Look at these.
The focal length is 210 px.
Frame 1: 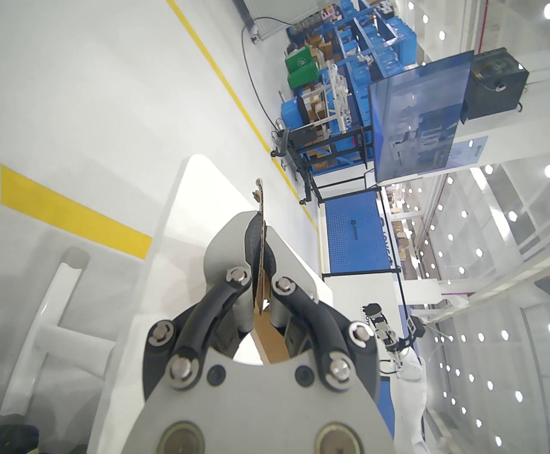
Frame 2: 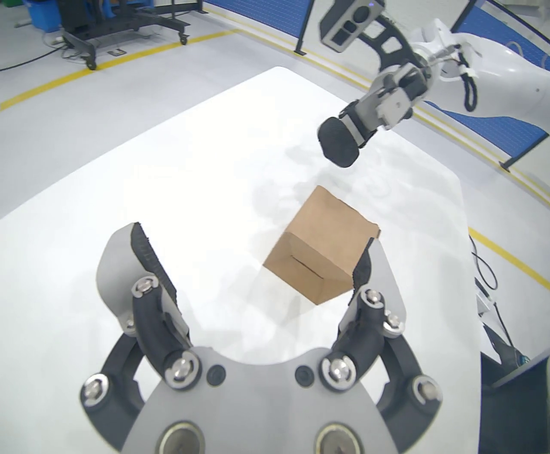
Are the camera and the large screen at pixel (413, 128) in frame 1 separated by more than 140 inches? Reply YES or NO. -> NO
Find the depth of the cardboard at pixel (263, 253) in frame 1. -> The camera sees the cardboard at pixel (263, 253) in frame 1 at a depth of 4 inches.
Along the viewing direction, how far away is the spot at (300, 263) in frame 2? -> The spot at (300, 263) in frame 2 appears at a camera distance of 8 inches.
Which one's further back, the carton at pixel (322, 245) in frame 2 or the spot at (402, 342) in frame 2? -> Checking the carton at pixel (322, 245) in frame 2 against the spot at (402, 342) in frame 2, the farther from the camera turns out to be the carton at pixel (322, 245) in frame 2.
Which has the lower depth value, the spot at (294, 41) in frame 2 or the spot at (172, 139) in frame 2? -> Of the spot at (172, 139) in frame 2 and the spot at (294, 41) in frame 2, the one nearer the lens is the spot at (172, 139) in frame 2.
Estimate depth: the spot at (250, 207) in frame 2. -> Relative to the camera, the spot at (250, 207) in frame 2 sits at a depth of 11 inches.
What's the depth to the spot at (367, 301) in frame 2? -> The spot at (367, 301) in frame 2 has a depth from the camera of 3 inches.
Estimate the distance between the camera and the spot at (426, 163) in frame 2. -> The estimated depth of the spot at (426, 163) in frame 2 from the camera is 20 inches.
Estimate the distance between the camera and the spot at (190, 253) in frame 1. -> The photo places the spot at (190, 253) in frame 1 at a depth of 10 inches.
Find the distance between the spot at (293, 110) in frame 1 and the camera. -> The distance from the camera to the spot at (293, 110) in frame 1 comes out to 109 inches.
